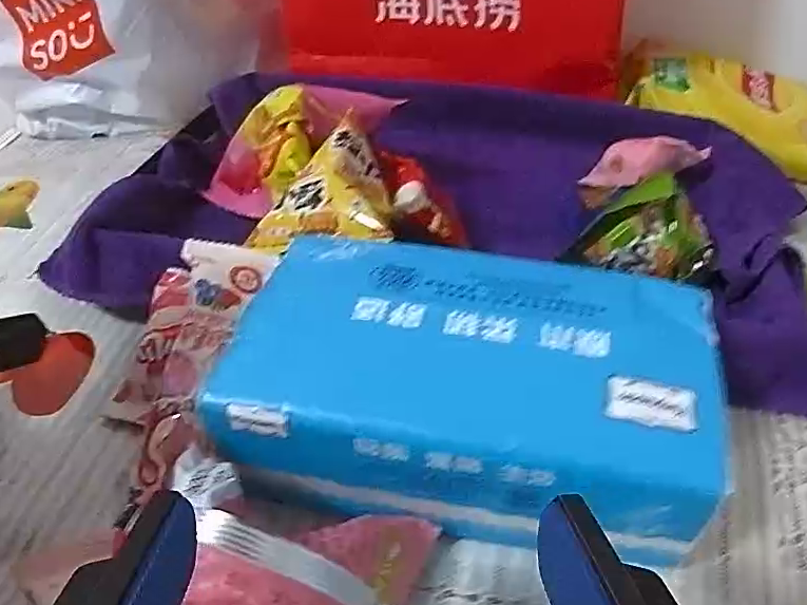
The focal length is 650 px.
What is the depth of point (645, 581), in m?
0.084
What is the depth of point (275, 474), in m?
0.204
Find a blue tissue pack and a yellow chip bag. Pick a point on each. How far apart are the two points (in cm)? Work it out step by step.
Blue tissue pack: pixel (472, 391), depth ≈ 17.9 cm
Yellow chip bag: pixel (746, 116), depth ≈ 36.5 cm
Gap across the image ≈ 27.8 cm
Depth gap = 36.5 - 17.9 = 18.6 cm
Distance = sqrt(gap across the image^2 + depth gap^2) = sqrt(27.8^2 + 18.6^2) = 33.4 cm
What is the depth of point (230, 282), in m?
0.243
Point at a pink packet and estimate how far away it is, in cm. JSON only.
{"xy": [292, 602], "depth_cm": 15.4}
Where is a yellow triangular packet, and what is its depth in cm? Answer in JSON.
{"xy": [329, 195], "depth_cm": 26.0}
